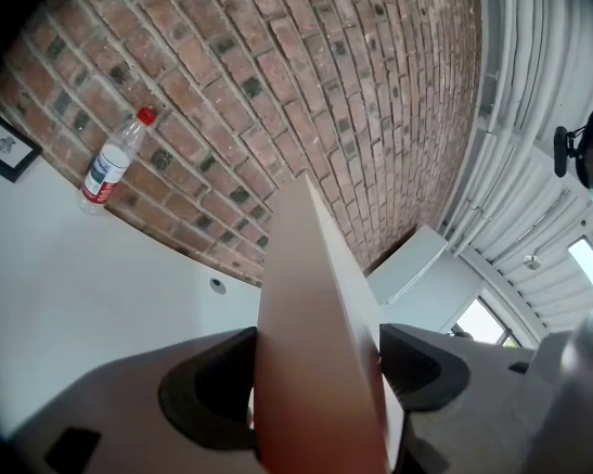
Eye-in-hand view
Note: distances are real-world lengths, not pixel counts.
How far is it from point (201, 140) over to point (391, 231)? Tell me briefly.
Around 116.8 cm.
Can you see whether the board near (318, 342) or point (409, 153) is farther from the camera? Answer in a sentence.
My answer is point (409, 153).
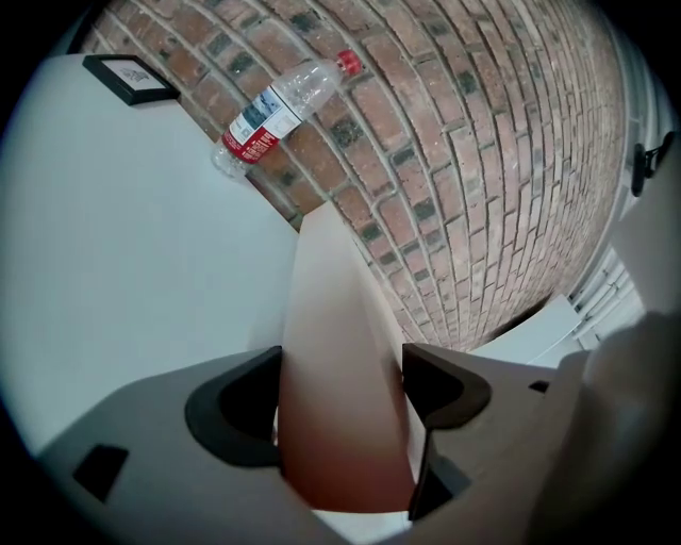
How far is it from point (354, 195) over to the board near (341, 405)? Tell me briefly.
Around 28.1 cm.
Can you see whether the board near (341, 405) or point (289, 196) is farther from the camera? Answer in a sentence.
My answer is point (289, 196).
